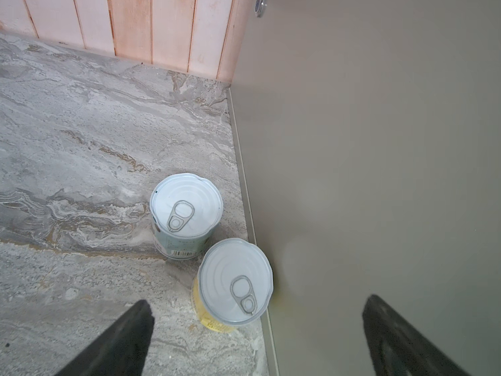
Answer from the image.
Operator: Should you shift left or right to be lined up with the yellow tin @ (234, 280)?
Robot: left
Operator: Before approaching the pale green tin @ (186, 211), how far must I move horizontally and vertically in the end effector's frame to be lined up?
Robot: left: 7.2 centimetres, then down: 4.4 centimetres
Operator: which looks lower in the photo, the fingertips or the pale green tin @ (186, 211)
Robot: the fingertips
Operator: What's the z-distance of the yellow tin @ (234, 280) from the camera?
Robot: about 21.7 centimetres
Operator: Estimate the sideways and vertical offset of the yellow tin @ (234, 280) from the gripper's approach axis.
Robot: left: 2.0 centimetres, then down: 8.9 centimetres
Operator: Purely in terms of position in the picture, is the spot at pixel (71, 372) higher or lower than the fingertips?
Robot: lower
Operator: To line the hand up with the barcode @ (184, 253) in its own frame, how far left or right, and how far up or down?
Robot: left: 8.0 centimetres, then down: 9.3 centimetres
